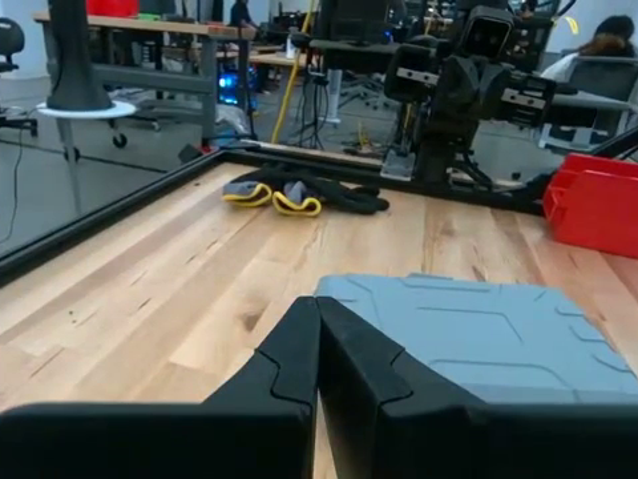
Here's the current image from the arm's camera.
**When you look at this photo, can you tell me which of the two, the spot at [274, 256] or the spot at [342, 181], is positioned farther away from the camera that took it?
[a] the spot at [274, 256]
[b] the spot at [342, 181]**
[b] the spot at [342, 181]

**How far is the spot at [527, 100] from the spot at [632, 166]?
[a] 83mm
[b] 170mm**
[b] 170mm

**At what distance from the camera does the spot at [168, 77] appear?
[a] 6380mm
[b] 2942mm**
[b] 2942mm

